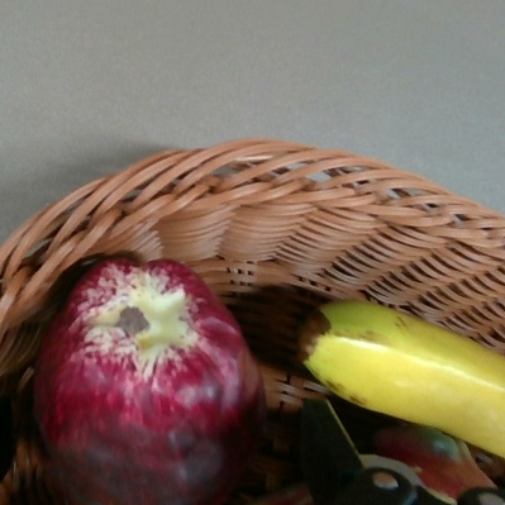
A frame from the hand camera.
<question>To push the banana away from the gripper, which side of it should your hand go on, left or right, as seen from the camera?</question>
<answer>left</answer>
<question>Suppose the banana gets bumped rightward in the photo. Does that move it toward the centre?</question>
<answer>no</answer>
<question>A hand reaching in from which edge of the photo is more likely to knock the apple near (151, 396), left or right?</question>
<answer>left</answer>
